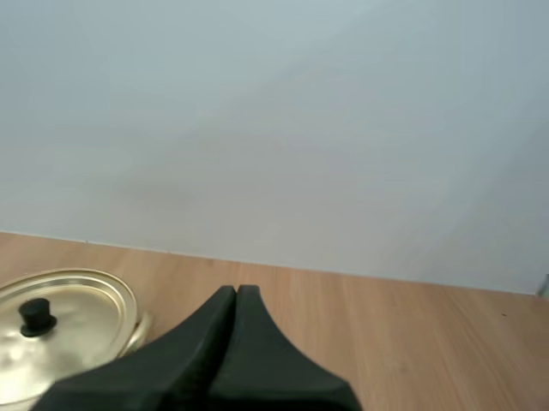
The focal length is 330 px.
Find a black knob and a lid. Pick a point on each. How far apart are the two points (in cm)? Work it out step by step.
Black knob: pixel (39, 320), depth ~ 29.5 cm
Lid: pixel (67, 320), depth ~ 31.6 cm
Gap in the image plane ~ 1.4 cm
Depth gap = 31.6 - 29.5 = 2.1 cm
Total distance = sqrt(gap in the image plane**2 + depth gap**2) = sqrt(1.4**2 + 2.1**2) = 2.5 cm
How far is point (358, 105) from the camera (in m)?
0.416
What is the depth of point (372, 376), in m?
0.379
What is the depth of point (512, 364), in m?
0.413
